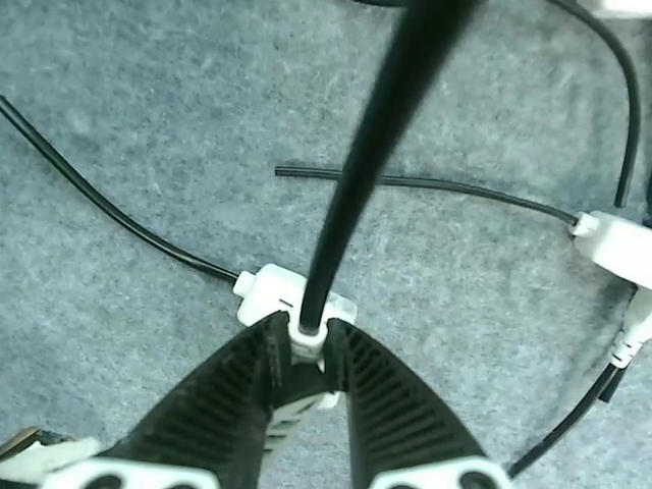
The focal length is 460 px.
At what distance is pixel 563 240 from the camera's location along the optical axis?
20.5 centimetres

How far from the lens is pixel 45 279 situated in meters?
0.225

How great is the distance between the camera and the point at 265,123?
0.655 ft

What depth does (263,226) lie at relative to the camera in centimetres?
21.2

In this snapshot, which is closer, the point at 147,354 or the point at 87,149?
the point at 87,149

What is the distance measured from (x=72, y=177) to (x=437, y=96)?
0.164m

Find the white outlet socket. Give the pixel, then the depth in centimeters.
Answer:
[267,288], 20.1 centimeters

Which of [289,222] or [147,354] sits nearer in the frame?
[289,222]

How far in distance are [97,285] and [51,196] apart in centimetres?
4.6

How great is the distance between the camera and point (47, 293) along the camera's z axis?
227mm

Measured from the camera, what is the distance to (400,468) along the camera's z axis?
7.9 cm

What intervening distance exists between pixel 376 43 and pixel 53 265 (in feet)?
0.596

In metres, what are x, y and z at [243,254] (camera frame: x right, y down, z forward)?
(-0.044, 0.004, 0.216)

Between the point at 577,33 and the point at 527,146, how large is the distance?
0.047 m

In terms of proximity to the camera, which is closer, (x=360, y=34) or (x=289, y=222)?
(x=360, y=34)

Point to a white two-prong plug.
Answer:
(307, 337)

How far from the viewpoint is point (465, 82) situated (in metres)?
0.191

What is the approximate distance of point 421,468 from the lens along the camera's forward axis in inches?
3.07

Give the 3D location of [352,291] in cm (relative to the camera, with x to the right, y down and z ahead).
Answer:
(0.7, 2.2, 21.7)
